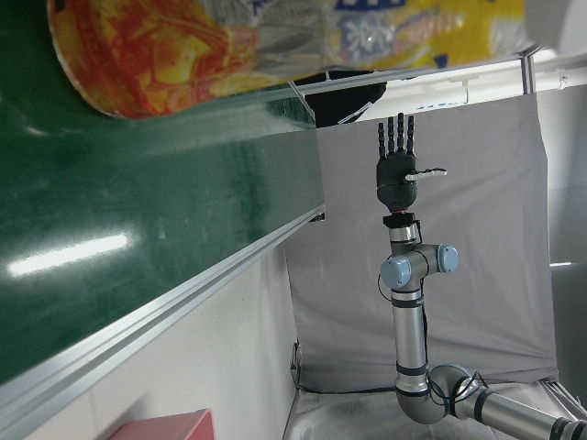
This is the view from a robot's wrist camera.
How far is the spot at (228,163) from where the picture was taken?
about 0.36 m
Please give distance of the spot at (15,362) from the spot at (356,282).
about 1.48 m
Estimate depth: the spot at (356,282).
about 1.56 m
What's the distance from my viewpoint to the spot at (325,251)?
about 1.57 m
how far away is the spot at (354,200) from the camera in this shot
about 1.53 m
Give me the depth of the spot at (425,185).
about 1.49 m
What depth does the camera see the spot at (239,239) at?
about 0.37 m
camera to the spot at (15,362) distance pls
about 0.13 m
